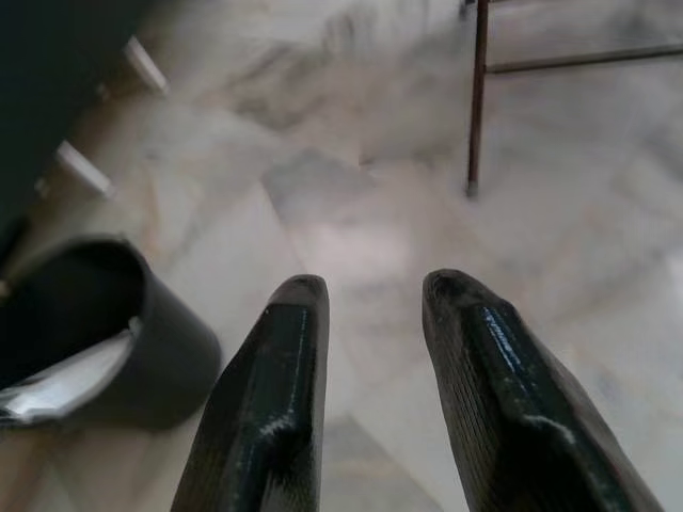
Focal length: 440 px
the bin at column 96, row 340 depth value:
86.8 cm
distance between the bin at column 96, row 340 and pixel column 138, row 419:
20.8 cm
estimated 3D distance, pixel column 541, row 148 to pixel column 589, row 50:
29.5 cm
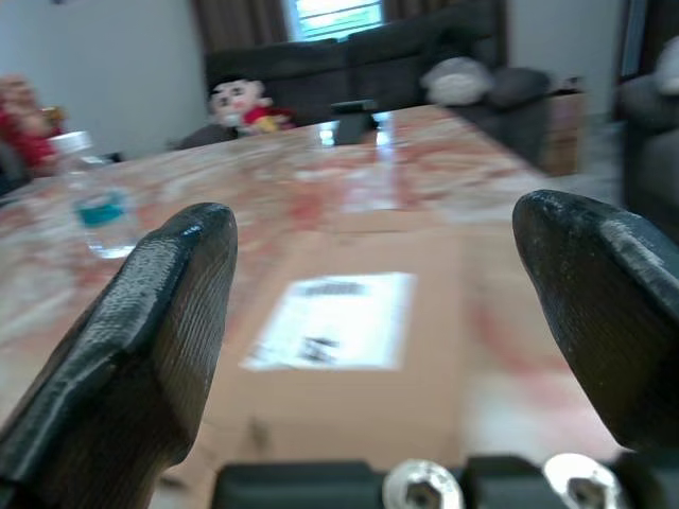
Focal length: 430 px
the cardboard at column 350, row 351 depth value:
25.6 cm
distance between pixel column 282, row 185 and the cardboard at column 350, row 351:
39.1 cm
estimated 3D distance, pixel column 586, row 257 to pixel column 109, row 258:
50.7 cm
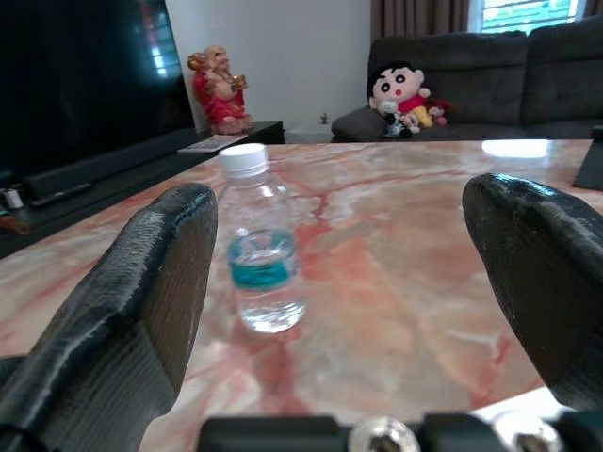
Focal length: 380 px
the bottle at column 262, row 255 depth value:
25.6 cm
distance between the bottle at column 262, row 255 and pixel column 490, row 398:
15.8 cm
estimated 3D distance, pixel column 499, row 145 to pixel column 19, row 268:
72.3 cm
